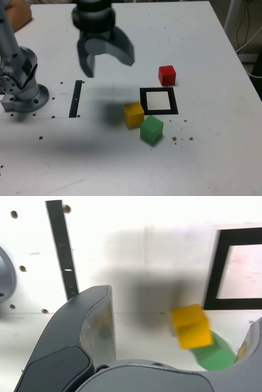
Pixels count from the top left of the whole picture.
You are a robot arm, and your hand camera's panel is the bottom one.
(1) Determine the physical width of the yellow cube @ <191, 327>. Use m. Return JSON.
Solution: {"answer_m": 0.042}
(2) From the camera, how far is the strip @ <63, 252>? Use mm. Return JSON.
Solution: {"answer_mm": 231}
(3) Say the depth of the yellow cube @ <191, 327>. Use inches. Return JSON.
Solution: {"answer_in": 9.1}
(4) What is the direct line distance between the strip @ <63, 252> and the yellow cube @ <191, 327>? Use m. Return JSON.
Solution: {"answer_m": 0.187}
